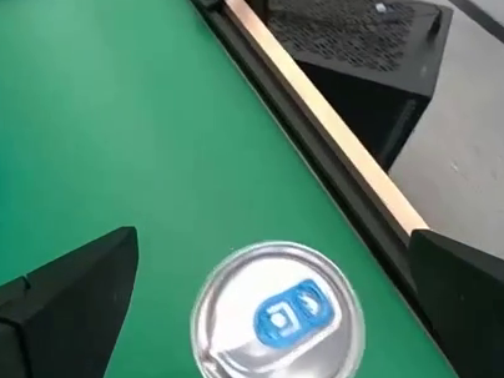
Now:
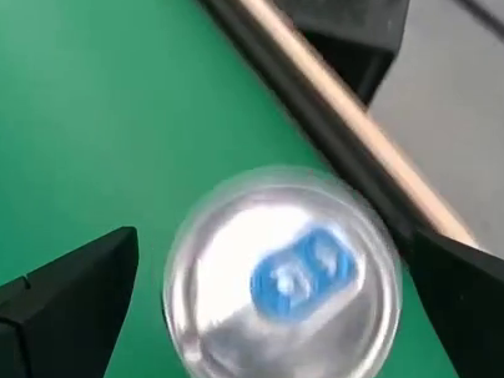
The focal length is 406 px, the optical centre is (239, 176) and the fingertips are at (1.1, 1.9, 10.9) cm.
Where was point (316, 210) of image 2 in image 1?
[307, 265]
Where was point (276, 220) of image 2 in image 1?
[275, 270]
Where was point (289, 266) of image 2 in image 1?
[282, 306]
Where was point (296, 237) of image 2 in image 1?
[289, 285]
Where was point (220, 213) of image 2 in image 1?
[236, 263]
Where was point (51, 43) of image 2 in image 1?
[108, 93]
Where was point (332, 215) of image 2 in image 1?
[319, 270]
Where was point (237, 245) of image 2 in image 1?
[246, 288]
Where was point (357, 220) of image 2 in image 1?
[337, 274]
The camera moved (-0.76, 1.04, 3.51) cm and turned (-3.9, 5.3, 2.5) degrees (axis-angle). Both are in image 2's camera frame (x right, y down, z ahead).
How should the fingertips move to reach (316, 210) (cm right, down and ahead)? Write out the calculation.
Match in image 1: (307, 265)
Lens distortion: small
Without the rotation = (307, 265) rotated by (3.9, -5.3, -2.5) degrees = (271, 233)
Disparity in x = 271 − 316 = -45 px
Pixels from centre = 271 − 239 = 32 px
Depth = (focal length × move right − pixels from centre × move ahead) ÷ disparity = (406 × (-0.76) − 32 × 3.51) ÷ (-45) = (-308.56 − 112.32) ÷ (-45) = -420.88 ÷ (-45) = 9.4 cm
Right of the camera = (x − centre x) × depth ÷ focal length = (316 − 239) × 9.4 ÷ 406 = 1.8 cm
Down from the camera = (y − centre y) × depth ÷ focal length = (210 − 176) × 9.4 ÷ 406 = 0.8 cm
From the fingertips = (right, down, depth) − fingertips = (1.8, 0.8, 9.4) − (1.1, 1.9, 10.9) = (0.7, -1.1, -1.5) cm
Between the fingers? maybe
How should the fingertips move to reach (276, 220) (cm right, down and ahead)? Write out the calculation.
Match in image 1: (275, 270)
Lens distortion: small
Without the rotation = (275, 270) rotated by (3.9, -5.3, -2.5) degrees = (241, 240)
Disparity in x = 241 − 276 = -35 px
Pixels from centre = 241 − 239 = 2 px
Depth = (focal length × move right − pixels from centre × move ahead) ÷ disparity = (406 × (-0.76) − 2 × 3.51) ÷ (-35) = (-308.56 − 7.02) ÷ (-35) = -315.58 ÷ (-35) = 9.0 cm
Right of the camera = (x − centre x) × depth ÷ focal length = (276 − 239) × 9.0 ÷ 406 = 0.8 cm
Down from the camera = (y − centre y) × depth ÷ focal length = (220 − 176) × 9.0 ÷ 406 = 1.0 cm
From the fingertips = (right, down, depth) − fingertips = (0.8, 1.0, 9.0) − (1.1, 1.9, 10.9) = (-0.3, -0.9, -1.9) cm
Between the fingers? maybe
